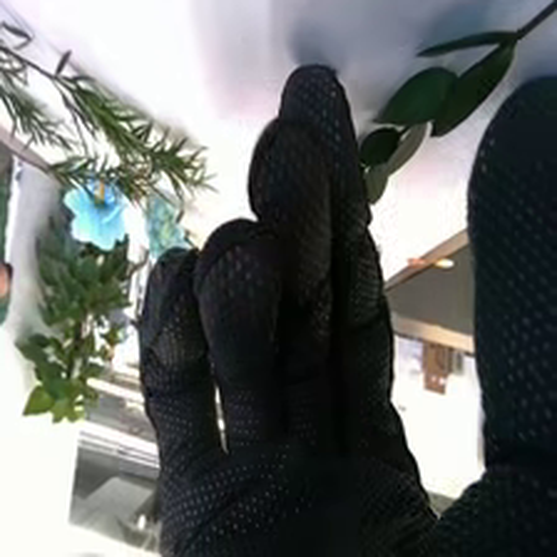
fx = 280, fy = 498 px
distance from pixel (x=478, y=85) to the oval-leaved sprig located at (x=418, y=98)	2 cm.
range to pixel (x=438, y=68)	9 cm.
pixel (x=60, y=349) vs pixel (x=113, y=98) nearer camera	Pixel (x=113, y=98).
